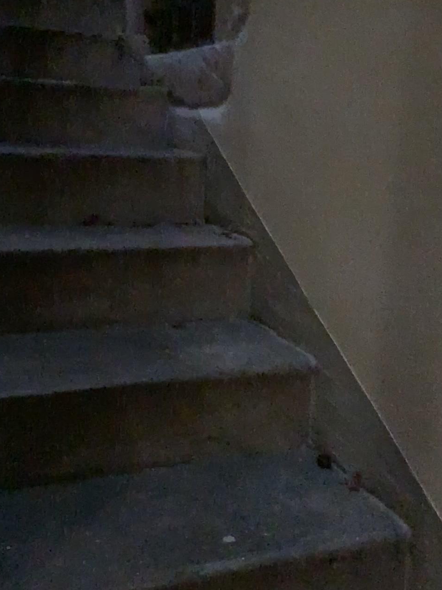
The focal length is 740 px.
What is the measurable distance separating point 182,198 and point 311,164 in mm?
552

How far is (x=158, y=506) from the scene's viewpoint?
1.28 meters

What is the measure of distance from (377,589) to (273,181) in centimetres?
84

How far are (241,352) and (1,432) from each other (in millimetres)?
504

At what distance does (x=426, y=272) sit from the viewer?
1202 mm

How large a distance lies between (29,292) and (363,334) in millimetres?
697

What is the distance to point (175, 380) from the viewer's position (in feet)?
4.62

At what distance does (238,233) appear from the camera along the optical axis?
1.84m

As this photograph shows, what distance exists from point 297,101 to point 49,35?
1.21 meters

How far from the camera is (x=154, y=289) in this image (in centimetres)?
168

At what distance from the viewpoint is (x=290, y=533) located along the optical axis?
1232mm

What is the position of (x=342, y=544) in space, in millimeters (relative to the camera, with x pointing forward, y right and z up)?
(1234, 194, -396)

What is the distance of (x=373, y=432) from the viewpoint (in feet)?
4.54

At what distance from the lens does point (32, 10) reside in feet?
8.14

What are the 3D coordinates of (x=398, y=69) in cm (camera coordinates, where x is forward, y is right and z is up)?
(122, 30, 37)

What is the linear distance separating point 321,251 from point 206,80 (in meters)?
0.77

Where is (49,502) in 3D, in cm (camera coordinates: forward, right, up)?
(127, -29, -34)

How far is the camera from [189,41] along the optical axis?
2.43m
